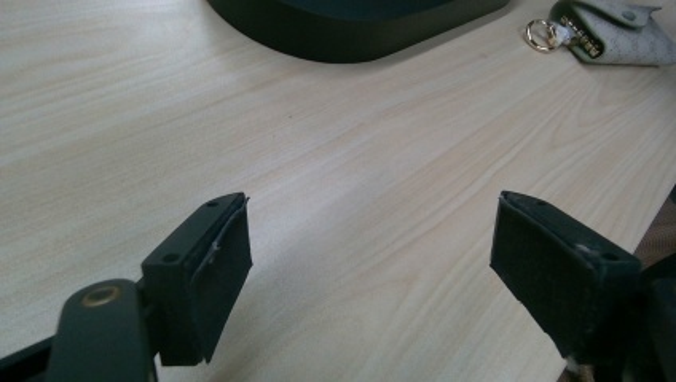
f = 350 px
- Distance from the surface at (67, 250) to the surface at (196, 116)?
- About 7.4 cm
- What's the z-distance of the surface at (257, 102) from the camera?
- About 17.4 cm
- The surface at (67, 250) and the surface at (394, 110): how much farther off is the second one?
- About 7.6 cm
- Tell me the distance from the viewpoint to the surface at (196, 116).
- About 16.1 cm
